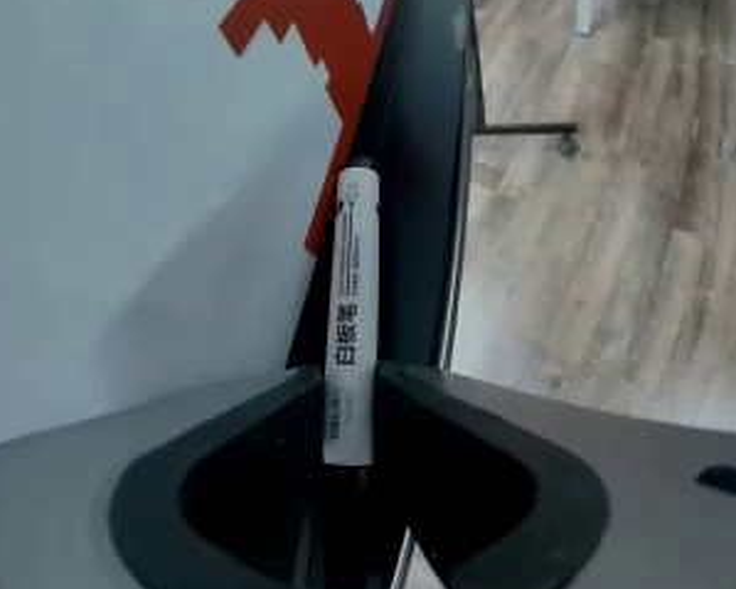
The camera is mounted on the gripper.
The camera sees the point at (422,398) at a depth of 0.095 meters.
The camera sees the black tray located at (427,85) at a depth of 0.159 meters.
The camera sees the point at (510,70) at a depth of 1.128 meters.
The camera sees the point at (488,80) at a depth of 1.144 meters.
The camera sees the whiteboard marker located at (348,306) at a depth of 0.117 meters.
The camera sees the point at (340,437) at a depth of 0.116 meters.
